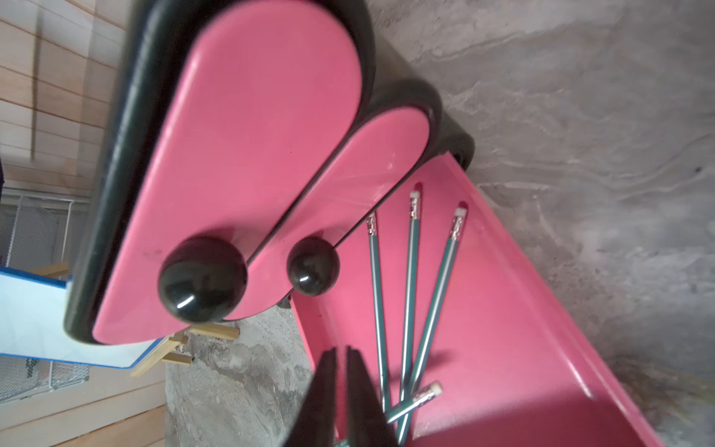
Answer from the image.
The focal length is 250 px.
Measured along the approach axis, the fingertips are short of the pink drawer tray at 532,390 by 0.9 inches.
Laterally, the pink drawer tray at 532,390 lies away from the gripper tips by 4.2 inches right.
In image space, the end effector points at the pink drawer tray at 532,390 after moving down.
